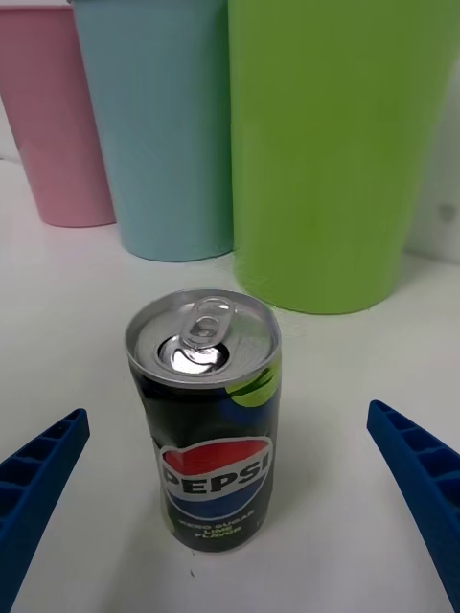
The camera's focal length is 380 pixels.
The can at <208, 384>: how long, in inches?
4.4 inches
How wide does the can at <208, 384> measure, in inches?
1.8 inches
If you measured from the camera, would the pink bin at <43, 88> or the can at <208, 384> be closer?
The can
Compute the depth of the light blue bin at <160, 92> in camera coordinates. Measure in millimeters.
302 millimeters
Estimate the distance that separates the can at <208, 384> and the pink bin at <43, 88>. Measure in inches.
16.4 inches
